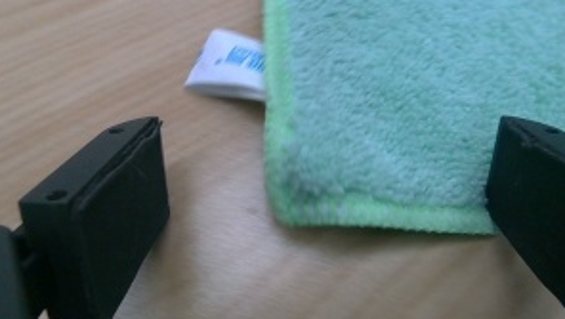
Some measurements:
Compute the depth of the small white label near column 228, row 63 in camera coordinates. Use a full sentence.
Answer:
The z-distance from the camera to the small white label near column 228, row 63 is 11.3 centimetres.
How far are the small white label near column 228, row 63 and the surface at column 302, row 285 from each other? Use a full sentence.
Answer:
The distance from the small white label near column 228, row 63 to the surface at column 302, row 285 is 6.1 centimetres.
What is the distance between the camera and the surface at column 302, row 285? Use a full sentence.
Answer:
Looking through the camera, the surface at column 302, row 285 is about 9.4 centimetres away.
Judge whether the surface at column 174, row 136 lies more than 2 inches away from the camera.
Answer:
Yep.
